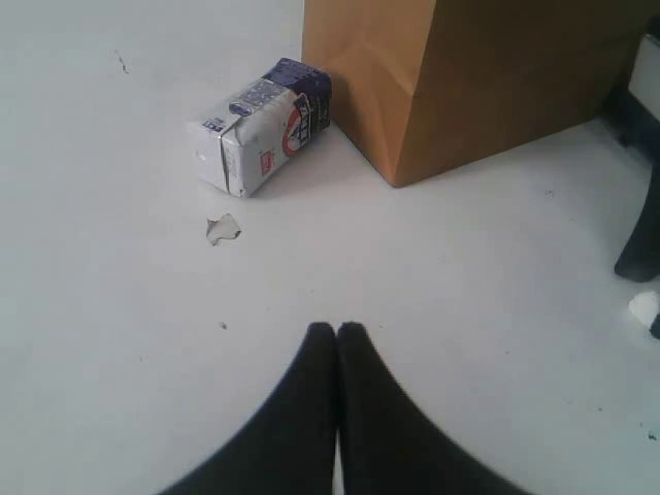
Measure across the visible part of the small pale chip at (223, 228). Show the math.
Physical size ~ 1.9 cm
Endpoints: (206, 233), (237, 225)
Size in the image = sqrt((237 - 206)**2 + (233 - 225)**2) = 32 px
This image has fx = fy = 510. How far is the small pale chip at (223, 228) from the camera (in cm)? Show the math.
Depth = focal length * physical size / size in the image = 510 * 1.9 / 32 = 30.3 cm
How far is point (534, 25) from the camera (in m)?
0.29
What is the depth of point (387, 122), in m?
0.32
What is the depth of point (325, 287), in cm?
28.4
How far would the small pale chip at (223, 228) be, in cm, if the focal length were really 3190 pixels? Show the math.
Depth = focal length * physical size / size in the image = 3190 * 1.9 / 32 = 189.4 cm
